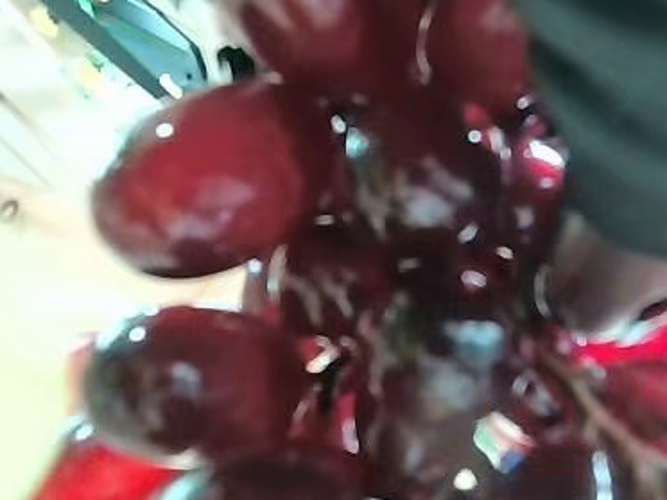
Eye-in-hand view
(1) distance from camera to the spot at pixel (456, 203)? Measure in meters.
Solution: 0.077 m.
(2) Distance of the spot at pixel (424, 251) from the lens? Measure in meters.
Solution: 0.082 m.
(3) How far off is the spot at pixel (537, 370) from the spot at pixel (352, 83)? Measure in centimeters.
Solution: 5.2 cm.
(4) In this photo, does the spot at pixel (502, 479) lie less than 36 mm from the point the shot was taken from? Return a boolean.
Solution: False
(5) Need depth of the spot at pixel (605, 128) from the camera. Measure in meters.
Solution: 0.055 m.
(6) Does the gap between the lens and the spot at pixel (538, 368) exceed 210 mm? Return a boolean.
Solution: False
